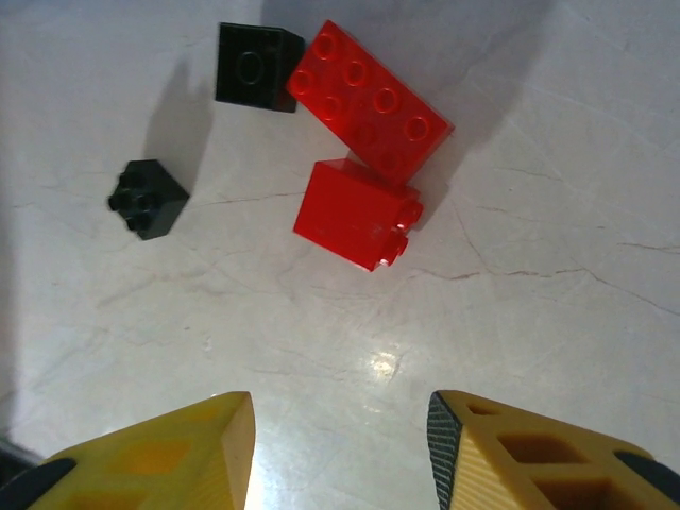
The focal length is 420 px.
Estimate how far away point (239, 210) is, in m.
0.22
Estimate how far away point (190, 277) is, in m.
0.25
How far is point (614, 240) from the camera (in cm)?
15.7
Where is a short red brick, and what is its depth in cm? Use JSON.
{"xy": [356, 216], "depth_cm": 16.2}
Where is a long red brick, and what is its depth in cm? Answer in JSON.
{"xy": [369, 98], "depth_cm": 16.0}
